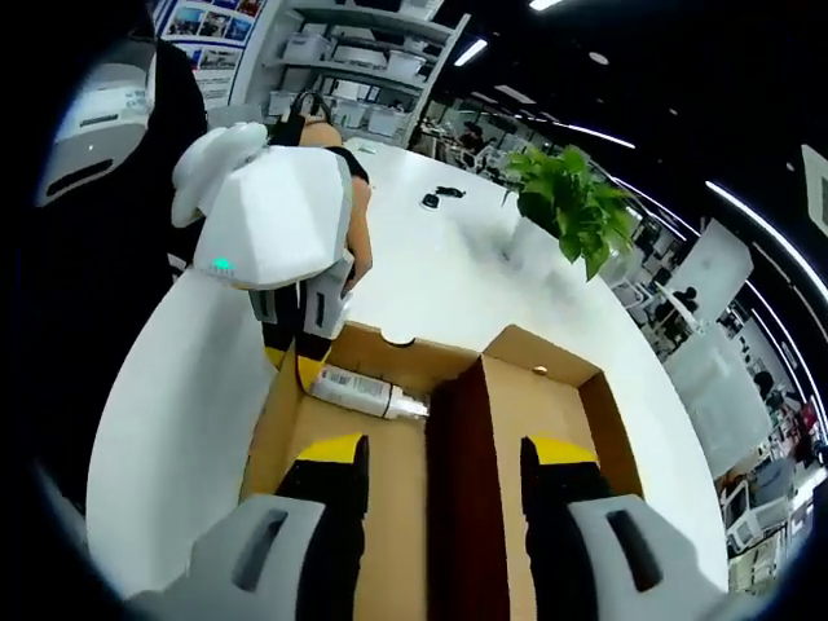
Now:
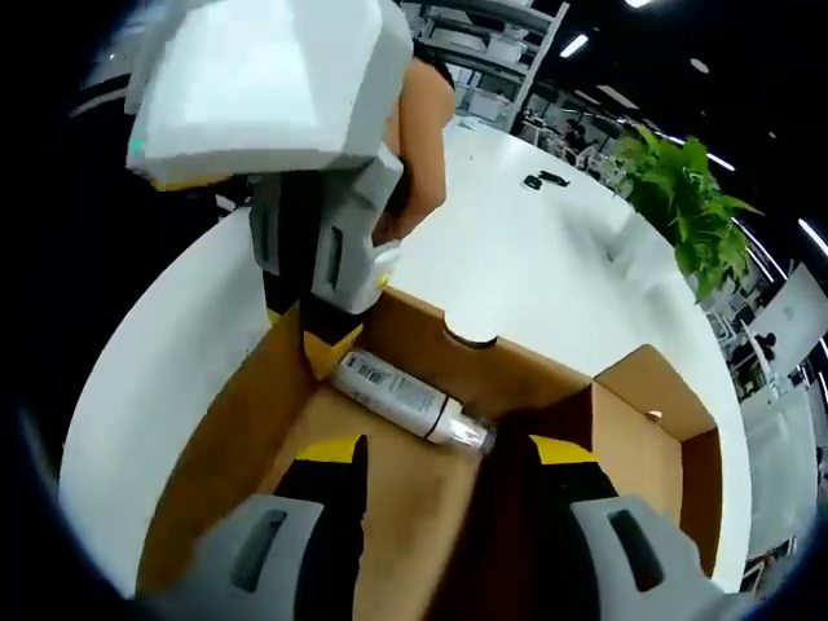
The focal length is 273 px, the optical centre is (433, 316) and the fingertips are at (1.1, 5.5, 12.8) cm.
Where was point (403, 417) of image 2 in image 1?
[365, 405]
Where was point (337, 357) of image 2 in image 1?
[317, 371]
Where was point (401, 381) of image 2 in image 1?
[359, 380]
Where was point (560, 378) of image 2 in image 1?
[461, 357]
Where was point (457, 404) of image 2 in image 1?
[398, 388]
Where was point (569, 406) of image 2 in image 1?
[472, 374]
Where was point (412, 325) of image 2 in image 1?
[360, 341]
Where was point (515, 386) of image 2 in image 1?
[434, 368]
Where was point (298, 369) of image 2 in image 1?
[295, 386]
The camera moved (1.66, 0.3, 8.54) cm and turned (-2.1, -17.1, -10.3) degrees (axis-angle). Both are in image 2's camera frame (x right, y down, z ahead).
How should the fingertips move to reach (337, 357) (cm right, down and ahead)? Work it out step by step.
Match in image 1: (317, 371)
Lens distortion: too large to triangulate
Estimated depth ≈ 14.2 cm
Right of the camera ≈ -5.3 cm
Down from the camera ≈ 2.3 cm
From the fingertips = (right, down, depth) − fingertips = (-5.3, 2.3, 14.2) − (1.1, 5.5, 12.8) = (-6.4, -3.2, 1.4) cm
Between the fingers? no
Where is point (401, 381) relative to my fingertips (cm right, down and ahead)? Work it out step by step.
Match in image 1: (359, 380)
Lens distortion: too large to triangulate
Estimated depth ≈ 16.8 cm
Right of the camera = (x − centre x) × depth / focal length = (401 − 433) × 16.8 / 273 = -2.0 cm
Down from the camera = (y − centre y) × depth / focal length = (381 − 316) × 16.8 / 273 = 4.0 cm
From the fingertips = (right, down, depth) − fingertips = (-2.0, 4.0, 16.8) − (1.1, 5.5, 12.8) = (-3.1, -1.5, 4.0) cm
Between the fingers? no
